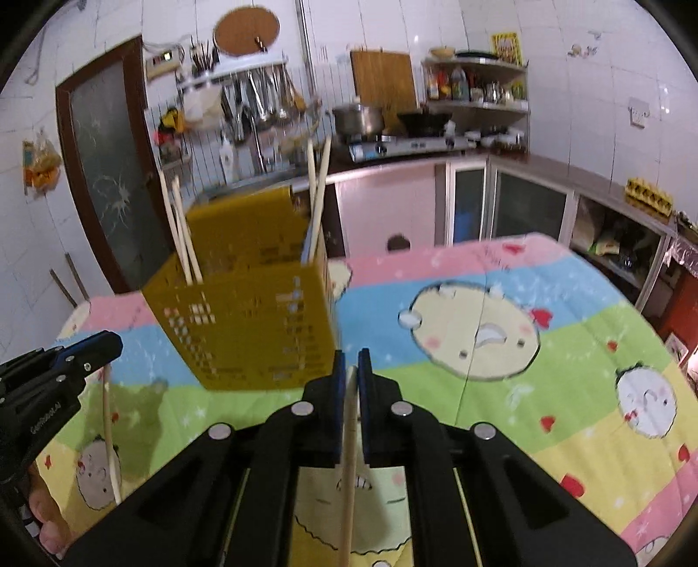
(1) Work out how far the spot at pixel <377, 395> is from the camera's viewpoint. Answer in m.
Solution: 0.086 metres.
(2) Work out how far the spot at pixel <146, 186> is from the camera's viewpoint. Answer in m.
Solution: 1.104 metres.
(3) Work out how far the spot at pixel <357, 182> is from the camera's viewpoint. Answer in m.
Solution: 1.076 metres.
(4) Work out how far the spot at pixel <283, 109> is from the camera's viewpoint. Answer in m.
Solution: 1.161 metres.
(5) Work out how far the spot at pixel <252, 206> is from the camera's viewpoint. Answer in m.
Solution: 0.218 metres.
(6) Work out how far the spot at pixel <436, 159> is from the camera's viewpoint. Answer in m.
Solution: 1.128 metres.
